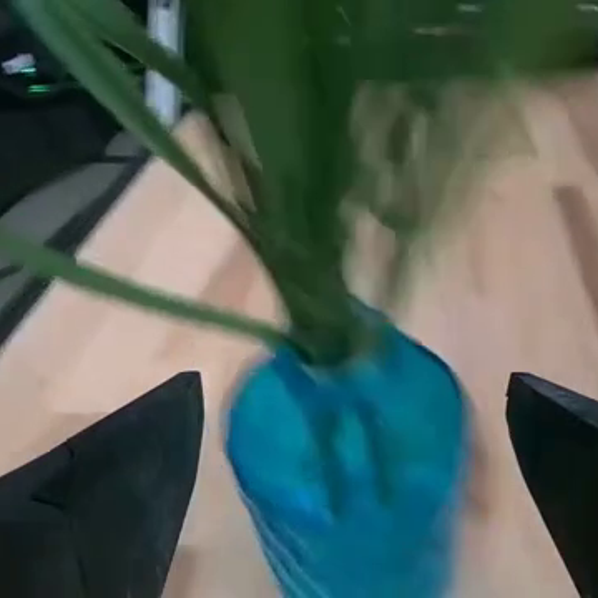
> Distance from the end of the fingers to the blue vase, please. [meters] Digits only.
0.018
